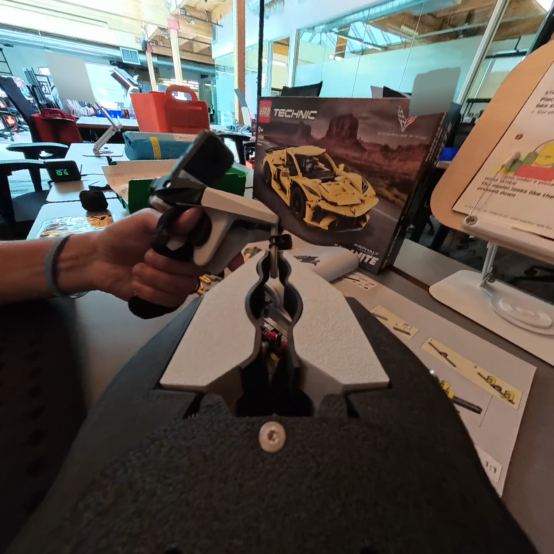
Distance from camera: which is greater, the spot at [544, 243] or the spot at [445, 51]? spot at [445, 51]
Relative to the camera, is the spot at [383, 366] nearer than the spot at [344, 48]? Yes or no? yes
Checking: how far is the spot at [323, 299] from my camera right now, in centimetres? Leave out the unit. 9.4
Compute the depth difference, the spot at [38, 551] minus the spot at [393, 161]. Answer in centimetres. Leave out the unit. -31.4
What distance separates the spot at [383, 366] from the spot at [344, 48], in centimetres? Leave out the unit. 587.6
